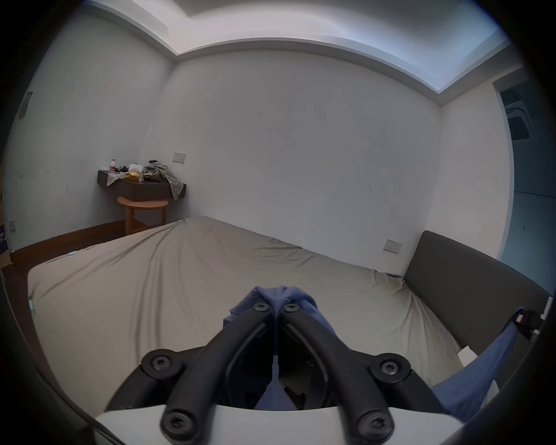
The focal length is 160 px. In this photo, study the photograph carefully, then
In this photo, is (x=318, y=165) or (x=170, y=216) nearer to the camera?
(x=318, y=165)

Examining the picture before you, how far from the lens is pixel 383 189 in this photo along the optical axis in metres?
1.152

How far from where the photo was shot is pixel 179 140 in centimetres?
138.4

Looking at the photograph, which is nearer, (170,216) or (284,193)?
(284,193)

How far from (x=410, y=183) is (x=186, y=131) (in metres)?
2.180

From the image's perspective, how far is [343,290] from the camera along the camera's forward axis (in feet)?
2.763

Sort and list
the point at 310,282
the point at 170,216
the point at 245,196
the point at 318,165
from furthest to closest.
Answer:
the point at 170,216
the point at 245,196
the point at 318,165
the point at 310,282

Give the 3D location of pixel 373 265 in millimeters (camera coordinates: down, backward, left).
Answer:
(372, -1265, -832)

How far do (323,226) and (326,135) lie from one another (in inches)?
29.11

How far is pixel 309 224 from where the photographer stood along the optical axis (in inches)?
51.46

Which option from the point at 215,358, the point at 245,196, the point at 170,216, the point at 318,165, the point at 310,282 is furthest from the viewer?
the point at 170,216

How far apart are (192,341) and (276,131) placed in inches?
55.96

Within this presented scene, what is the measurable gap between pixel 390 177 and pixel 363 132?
42.7 centimetres

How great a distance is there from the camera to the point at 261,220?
137.0 centimetres

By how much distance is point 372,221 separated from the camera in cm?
121.2

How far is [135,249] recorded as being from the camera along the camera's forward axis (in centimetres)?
60.5

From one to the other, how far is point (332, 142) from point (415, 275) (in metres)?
1.310

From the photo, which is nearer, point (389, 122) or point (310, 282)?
point (310, 282)

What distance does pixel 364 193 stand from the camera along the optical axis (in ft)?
3.905

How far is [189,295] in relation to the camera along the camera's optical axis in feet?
1.668

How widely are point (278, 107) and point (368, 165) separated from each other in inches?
35.15

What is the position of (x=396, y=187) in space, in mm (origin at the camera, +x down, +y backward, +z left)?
(-303, -1123, -987)

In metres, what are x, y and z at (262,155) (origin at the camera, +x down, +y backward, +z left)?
(-0.562, -1.280, 0.132)
